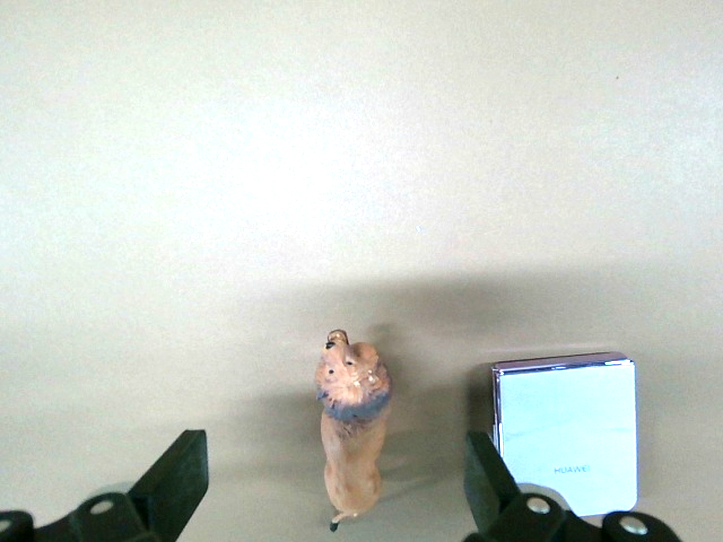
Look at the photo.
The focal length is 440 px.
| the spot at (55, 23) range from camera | 23.1 cm |
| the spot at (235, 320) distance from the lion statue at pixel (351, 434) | 9.6 cm |
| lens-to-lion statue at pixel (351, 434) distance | 19.2 cm |
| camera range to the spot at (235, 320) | 24.5 cm |
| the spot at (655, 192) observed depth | 23.5 cm |
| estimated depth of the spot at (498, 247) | 23.9 cm |
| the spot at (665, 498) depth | 25.0 cm |
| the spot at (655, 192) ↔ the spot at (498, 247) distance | 8.9 cm |
